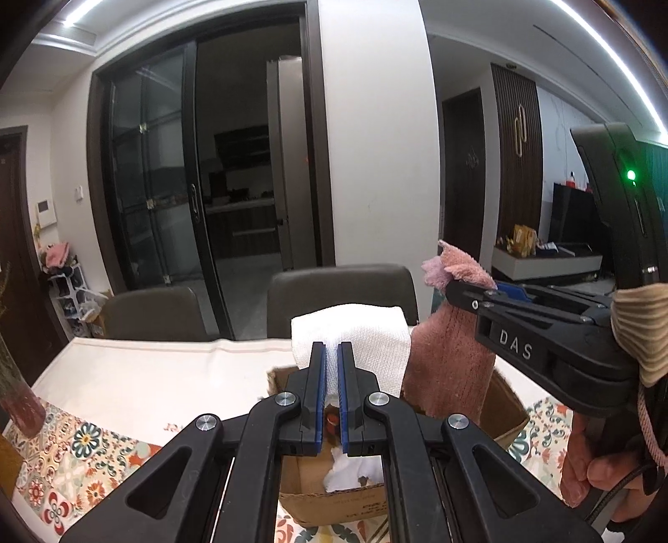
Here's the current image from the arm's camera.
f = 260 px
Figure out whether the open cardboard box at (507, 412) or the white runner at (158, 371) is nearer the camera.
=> open cardboard box
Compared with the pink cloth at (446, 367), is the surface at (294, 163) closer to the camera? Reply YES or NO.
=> NO.
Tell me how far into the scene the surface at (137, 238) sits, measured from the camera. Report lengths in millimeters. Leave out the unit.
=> 1338
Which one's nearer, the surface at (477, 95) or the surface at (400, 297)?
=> surface at (400, 297)
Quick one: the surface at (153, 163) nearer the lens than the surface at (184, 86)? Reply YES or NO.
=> NO.
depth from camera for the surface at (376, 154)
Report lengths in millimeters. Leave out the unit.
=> 1153
